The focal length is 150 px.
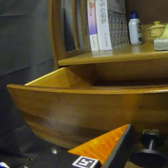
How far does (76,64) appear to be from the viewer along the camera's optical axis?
14.66 inches

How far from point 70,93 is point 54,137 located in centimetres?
12.4

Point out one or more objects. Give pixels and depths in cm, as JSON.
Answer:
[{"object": "small yellowish lidded pot", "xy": [156, 28], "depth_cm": 41.2}, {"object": "blue cap", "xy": [134, 15], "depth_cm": 44.1}]

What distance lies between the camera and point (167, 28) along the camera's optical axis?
246 mm

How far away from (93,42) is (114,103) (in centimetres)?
40.5

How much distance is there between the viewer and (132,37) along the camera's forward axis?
0.465 meters

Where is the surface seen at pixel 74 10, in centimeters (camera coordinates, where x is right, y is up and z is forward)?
(-5.3, 25.3, 43.7)

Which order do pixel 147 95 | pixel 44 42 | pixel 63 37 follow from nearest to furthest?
pixel 147 95
pixel 63 37
pixel 44 42

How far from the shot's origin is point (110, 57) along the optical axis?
31.6 centimetres

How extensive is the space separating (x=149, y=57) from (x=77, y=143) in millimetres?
219

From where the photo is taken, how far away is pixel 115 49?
1.432 ft

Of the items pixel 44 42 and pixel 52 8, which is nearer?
pixel 52 8

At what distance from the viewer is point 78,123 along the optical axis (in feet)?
0.624

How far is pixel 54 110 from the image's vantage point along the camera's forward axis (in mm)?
207

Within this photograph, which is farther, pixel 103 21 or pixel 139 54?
pixel 103 21

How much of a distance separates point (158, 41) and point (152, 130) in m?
0.206

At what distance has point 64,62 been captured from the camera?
1.297 ft

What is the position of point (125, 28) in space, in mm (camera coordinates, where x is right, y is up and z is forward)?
(148, 243, 529)
